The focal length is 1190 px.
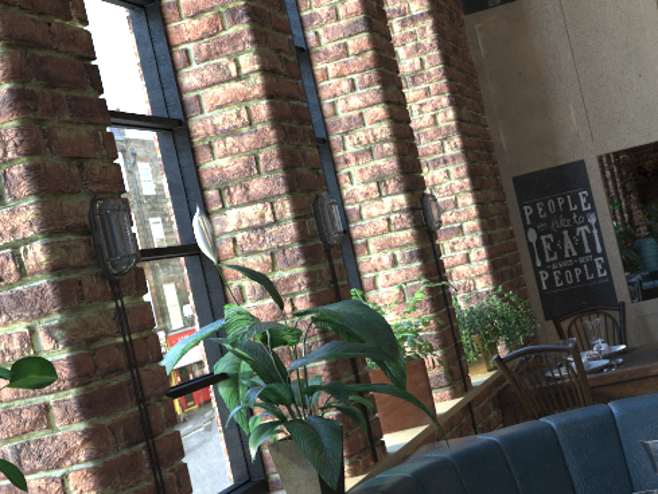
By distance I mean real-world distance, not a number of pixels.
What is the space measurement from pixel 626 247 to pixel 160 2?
3471 millimetres

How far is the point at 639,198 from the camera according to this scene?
5966 mm

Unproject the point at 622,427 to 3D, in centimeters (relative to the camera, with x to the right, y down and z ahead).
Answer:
(80, 49, 323)

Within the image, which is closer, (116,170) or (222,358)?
(116,170)

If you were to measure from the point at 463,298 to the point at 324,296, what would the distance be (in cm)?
236

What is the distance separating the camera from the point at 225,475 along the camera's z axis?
3.04m

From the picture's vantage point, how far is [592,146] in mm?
6020

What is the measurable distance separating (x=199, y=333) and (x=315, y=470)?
416 mm

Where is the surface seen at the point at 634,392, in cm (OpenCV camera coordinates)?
(122, 58, 472)

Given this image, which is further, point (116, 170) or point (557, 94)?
point (557, 94)

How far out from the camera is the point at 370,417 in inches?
132

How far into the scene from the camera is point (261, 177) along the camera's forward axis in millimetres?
3143

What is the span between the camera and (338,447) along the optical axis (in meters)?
2.62

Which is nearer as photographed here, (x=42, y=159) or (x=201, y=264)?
(x=42, y=159)

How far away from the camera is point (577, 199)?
6.06m

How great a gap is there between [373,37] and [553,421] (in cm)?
168

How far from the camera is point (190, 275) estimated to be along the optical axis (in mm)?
3111

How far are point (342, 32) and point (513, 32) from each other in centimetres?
205

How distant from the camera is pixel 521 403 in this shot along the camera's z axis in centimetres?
487

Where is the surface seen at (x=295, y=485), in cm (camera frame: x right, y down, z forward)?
(-8, 56, 279)

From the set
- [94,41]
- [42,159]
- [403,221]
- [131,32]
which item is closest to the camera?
[42,159]

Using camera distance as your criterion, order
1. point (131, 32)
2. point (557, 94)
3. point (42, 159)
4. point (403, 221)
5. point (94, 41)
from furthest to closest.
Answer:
1. point (557, 94)
2. point (403, 221)
3. point (131, 32)
4. point (94, 41)
5. point (42, 159)

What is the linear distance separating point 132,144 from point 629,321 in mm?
3696
